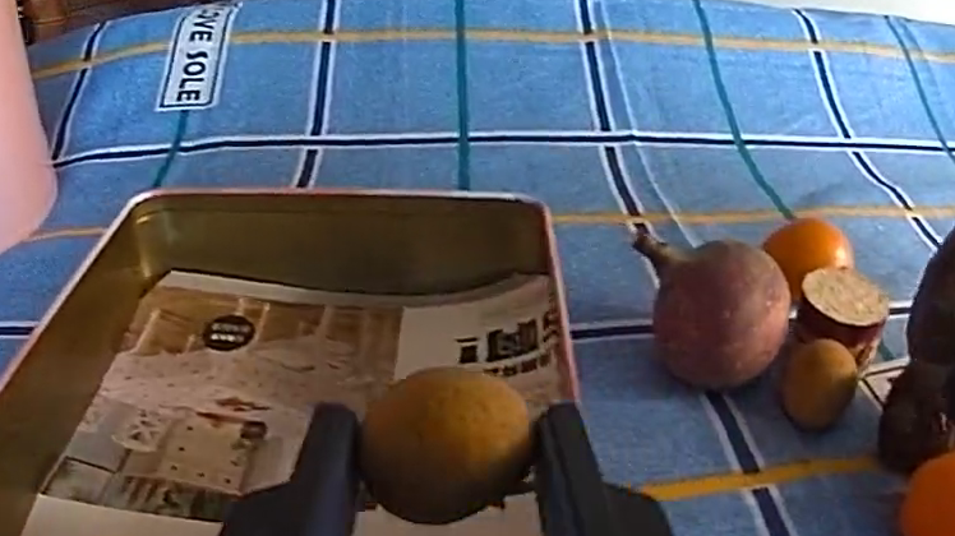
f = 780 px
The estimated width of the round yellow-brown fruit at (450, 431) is 1.0 inches.
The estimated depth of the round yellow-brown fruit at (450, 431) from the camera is 4.3 inches.
